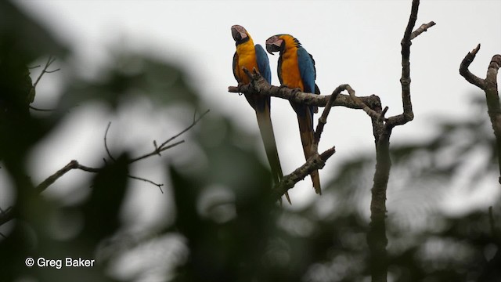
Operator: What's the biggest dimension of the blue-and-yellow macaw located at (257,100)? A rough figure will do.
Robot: 0.9 metres
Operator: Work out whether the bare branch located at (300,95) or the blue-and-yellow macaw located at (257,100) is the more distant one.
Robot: The blue-and-yellow macaw
